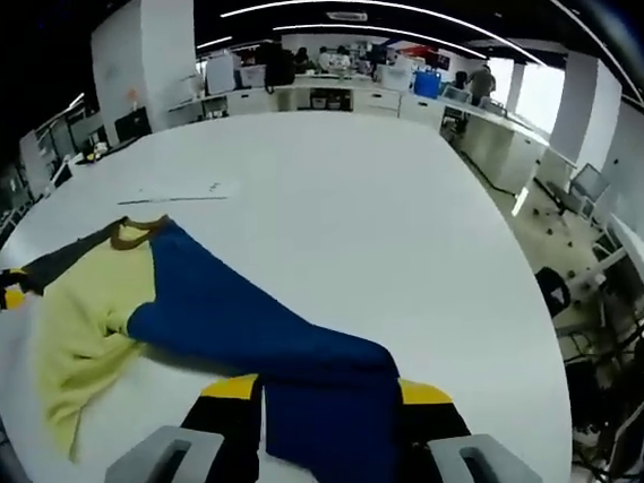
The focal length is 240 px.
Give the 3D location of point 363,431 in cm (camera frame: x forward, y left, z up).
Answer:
(11.5, -2.7, -11.9)

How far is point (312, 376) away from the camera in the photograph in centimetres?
14.5

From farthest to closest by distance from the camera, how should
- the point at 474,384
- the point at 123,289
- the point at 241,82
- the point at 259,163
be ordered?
the point at 241,82 > the point at 259,163 > the point at 123,289 > the point at 474,384

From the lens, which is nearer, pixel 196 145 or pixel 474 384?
pixel 474 384

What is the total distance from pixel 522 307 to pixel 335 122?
645 millimetres

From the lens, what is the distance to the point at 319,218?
0.956ft

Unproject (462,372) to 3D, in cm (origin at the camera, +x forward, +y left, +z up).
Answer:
(14.6, -11.3, -10.1)

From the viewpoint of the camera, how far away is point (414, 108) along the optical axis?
5.702 feet

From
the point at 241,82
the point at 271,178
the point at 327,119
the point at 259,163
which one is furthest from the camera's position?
the point at 241,82

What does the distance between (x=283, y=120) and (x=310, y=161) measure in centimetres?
36.4

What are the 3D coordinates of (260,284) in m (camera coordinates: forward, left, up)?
(0.221, 0.058, -0.040)

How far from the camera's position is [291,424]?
0.393 ft

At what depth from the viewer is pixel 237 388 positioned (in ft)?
0.262

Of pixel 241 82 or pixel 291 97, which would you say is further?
pixel 291 97

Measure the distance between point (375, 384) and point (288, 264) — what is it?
0.464 ft

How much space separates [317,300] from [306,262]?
1.82 inches

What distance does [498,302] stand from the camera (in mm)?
193

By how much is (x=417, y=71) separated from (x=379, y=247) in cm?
232.8

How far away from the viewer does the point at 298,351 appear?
0.155 metres

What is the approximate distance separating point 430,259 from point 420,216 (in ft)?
0.261

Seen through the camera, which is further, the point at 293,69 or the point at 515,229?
the point at 293,69

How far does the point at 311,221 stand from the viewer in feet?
0.948

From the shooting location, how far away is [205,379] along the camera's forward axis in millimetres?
146
